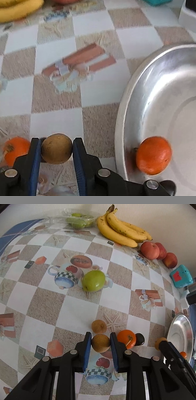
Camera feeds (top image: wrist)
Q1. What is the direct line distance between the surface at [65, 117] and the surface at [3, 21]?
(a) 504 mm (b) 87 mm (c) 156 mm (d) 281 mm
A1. d

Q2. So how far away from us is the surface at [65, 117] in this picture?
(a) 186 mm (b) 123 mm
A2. a

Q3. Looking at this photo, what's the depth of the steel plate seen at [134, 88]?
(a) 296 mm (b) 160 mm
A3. b

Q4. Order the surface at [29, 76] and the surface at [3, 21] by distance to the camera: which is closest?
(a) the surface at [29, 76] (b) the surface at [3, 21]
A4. a

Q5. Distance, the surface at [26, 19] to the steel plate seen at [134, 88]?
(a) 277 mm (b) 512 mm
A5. a

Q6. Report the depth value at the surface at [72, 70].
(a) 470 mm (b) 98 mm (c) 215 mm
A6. c

